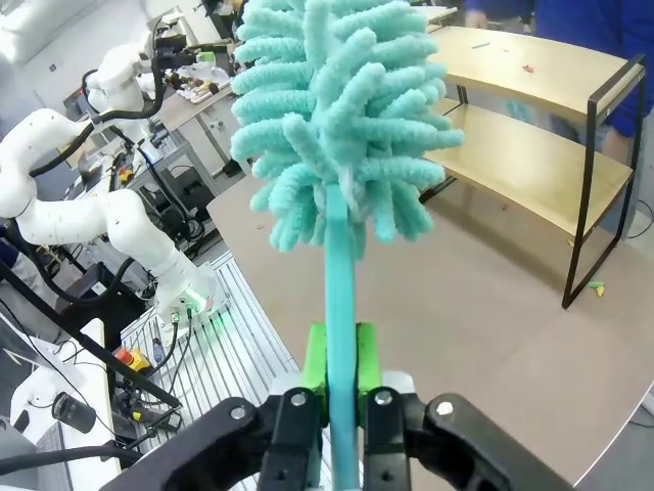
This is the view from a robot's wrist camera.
What is the Euclidean distance between point (186, 53) and the shelves at (531, 153)?
A) 37.7 cm
B) 81.0 cm
B
The shelves at (531, 153) — depth?
A) 52.7 cm
B) 115.0 cm
A
Could you estimate how far point (433, 258) is from the camera?
A) 68.0 cm
B) 44.4 cm
A
